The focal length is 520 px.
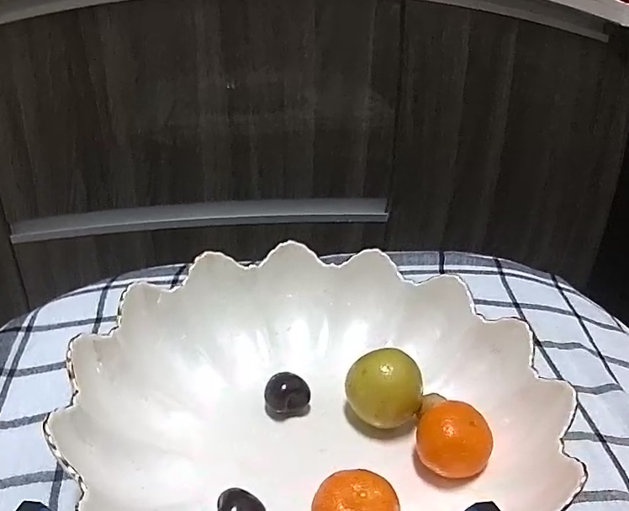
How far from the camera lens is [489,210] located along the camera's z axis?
2.727 feet

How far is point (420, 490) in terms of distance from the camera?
0.271m

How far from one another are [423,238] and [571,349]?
0.454 metres

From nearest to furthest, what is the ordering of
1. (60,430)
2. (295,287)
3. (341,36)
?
(60,430) < (295,287) < (341,36)

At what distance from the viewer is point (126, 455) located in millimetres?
256

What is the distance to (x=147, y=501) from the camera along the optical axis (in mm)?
237

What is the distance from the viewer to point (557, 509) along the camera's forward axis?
0.658 feet

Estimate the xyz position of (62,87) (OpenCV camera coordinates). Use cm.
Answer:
(-33.6, -24.9, 63.4)

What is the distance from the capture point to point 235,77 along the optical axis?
67.6 cm

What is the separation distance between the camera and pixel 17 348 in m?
0.362

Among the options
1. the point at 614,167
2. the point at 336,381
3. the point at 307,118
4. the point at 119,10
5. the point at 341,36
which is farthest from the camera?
the point at 614,167

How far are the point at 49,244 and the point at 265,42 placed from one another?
1.453 ft

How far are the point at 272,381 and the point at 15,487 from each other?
0.175 meters

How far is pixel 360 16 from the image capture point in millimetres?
660

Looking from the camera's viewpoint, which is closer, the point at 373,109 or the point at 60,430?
the point at 60,430

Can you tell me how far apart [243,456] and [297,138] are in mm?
532

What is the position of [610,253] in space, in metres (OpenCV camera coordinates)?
(0.525, -0.028, 0.815)

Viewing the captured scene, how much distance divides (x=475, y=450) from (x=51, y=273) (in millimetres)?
716

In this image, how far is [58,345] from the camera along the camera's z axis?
37.1 centimetres

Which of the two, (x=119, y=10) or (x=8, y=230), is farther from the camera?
(x=8, y=230)

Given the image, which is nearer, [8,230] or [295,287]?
[295,287]

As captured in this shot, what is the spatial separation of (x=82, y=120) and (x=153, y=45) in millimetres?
146

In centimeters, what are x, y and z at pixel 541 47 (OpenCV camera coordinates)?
(35.3, -33.6, 70.6)
